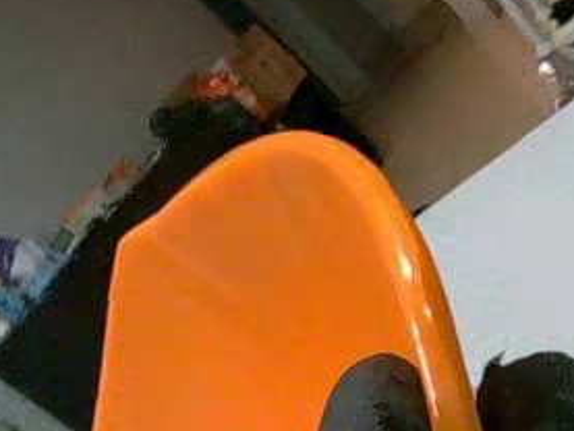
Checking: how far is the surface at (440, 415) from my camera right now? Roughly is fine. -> Around 0.07 meters
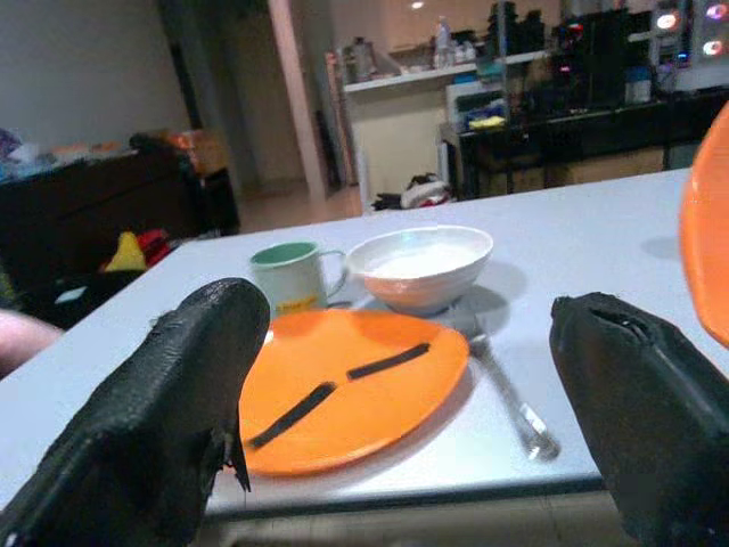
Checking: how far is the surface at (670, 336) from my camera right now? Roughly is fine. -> Around 0.07 meters
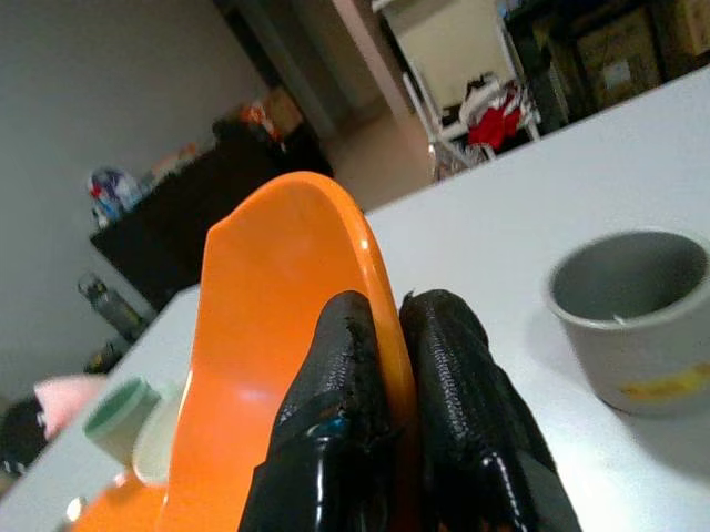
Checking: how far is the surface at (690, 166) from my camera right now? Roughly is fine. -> Around 0.40 meters
